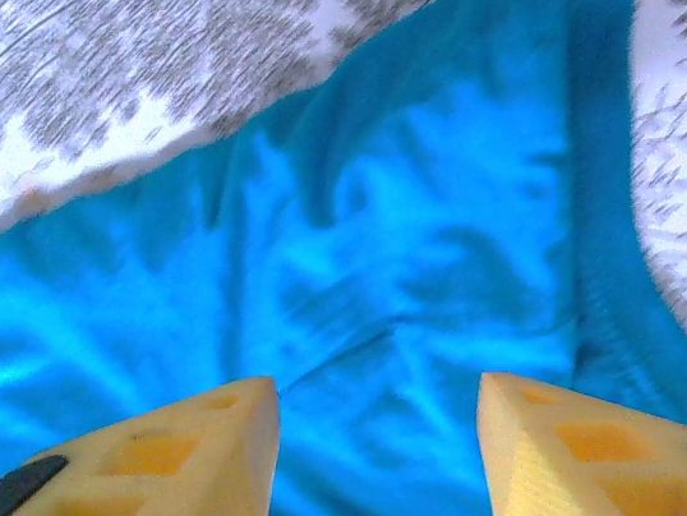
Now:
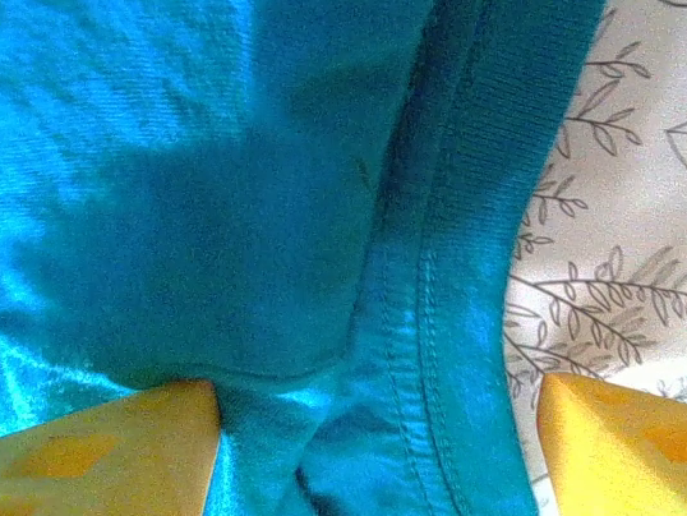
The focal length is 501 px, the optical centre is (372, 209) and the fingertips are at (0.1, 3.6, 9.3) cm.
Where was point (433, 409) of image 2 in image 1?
[625, 330]
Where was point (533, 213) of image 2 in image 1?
[662, 194]
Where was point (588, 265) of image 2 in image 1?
out of view
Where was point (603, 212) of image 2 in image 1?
out of view
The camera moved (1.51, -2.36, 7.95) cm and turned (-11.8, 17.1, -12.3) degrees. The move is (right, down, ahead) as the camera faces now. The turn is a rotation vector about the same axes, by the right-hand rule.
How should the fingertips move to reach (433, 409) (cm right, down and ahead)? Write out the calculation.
Same point in image 1: (625, 330)
Lens distortion: small
Corrected for the turn = (625, 330) rotated by (11.8, -17.1, 12.3) degrees = (436, 249)
Disparity in y = 249 − 409 = -160 px
Pixels from centre = 249 − 209 = 40 px
Depth = (focal length × move down − pixels from centre × move ahead) ÷ disparity = (501 × (-2.36) − 40 × 7.95) ÷ (-160) = (-1182.36 − 318) ÷ (-160) = -1500.36 ÷ (-160) = 9.4 cm
Right of the camera = (x − centre x) × depth ÷ focal length = (433 − 372) × 9.4 ÷ 501 = 1.1 cm
Down from the camera = (y − centre y) × depth ÷ focal length = (409 − 209) × 9.4 ÷ 501 = 3.8 cm
Offset = (right, down, depth) − fingertips = (1.1, 3.8, 9.4) − (0.1, 3.6, 9.3) = (1.0, 0.2, 0.1) cm
Would closing now pinch that exact spot? yes
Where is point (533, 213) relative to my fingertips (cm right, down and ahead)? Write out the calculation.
Same point in image 1: (662, 194)
Lens distortion: small
Corrected for the turn = (662, 194) rotated by (11.8, -17.1, 12.3) degrees = (498, 138)
Disparity in y = 138 − 213 = -75 px
Pixels from centre = 138 − 209 = -71 px
Depth = (focal length × move down − pixels from centre × move ahead) ÷ disparity = (501 × (-2.36) − (-71) × 7.95) ÷ (-75) = (-1182.36 − (-564.45)) ÷ (-75) = -617.91 ÷ (-75) = 8.2 cm
Right of the camera = (x − centre x) × depth ÷ focal length = (533 − 372) × 8.2 ÷ 501 = 2.6 cm
Down from the camera = (y − centre y) × depth ÷ focal length = (213 − 209) × 8.2 ÷ 501 = 0.1 cm
Offset = (right, down, depth) − fingertips = (2.6, 0.1, 8.2) − (0.1, 3.6, 9.3) = (2.5, -3.5, -1.1) cm
Would closing now pinch that exact spot? no
